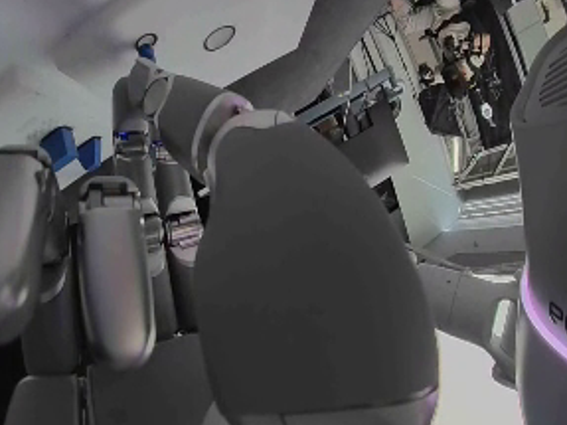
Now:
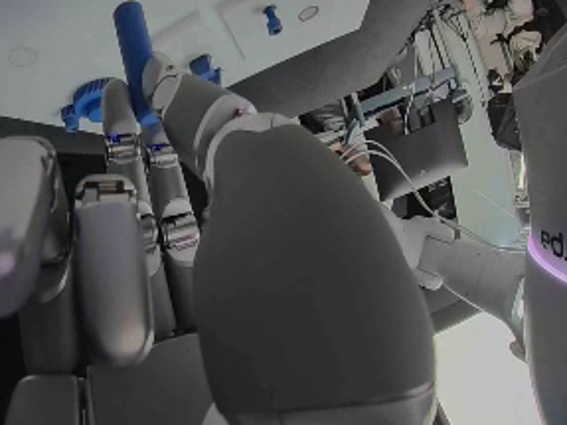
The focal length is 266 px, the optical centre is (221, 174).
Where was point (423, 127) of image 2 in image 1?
[361, 132]
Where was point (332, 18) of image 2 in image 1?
[258, 43]
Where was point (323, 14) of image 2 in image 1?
[241, 39]
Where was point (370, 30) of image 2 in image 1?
[309, 49]
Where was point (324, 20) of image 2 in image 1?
[246, 46]
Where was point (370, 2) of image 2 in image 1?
[311, 13]
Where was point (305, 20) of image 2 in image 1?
[215, 50]
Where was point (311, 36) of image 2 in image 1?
[231, 68]
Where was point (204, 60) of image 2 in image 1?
[61, 136]
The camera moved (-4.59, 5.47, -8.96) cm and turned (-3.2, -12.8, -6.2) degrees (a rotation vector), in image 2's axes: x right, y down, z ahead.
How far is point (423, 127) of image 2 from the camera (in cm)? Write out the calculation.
Match in image 1: (361, 132)
Lens distortion: too large to triangulate
Depth ≈ 123.2 cm
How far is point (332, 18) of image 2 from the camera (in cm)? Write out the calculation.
Match in image 1: (258, 43)
Lens distortion: too large to triangulate
Depth ≈ 27.3 cm
